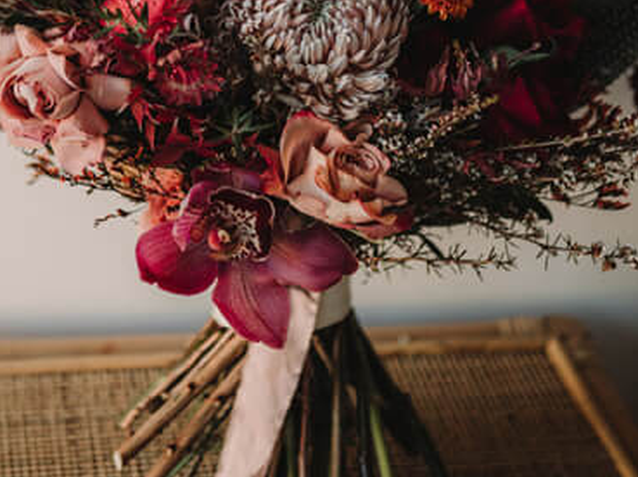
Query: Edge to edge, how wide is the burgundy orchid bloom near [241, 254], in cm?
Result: 8.6 centimetres
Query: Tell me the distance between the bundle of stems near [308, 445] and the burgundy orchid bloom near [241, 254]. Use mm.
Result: 149 millimetres
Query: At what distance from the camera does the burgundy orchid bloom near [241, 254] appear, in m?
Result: 0.694 metres
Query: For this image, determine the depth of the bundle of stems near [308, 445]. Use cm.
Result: 79.3 centimetres
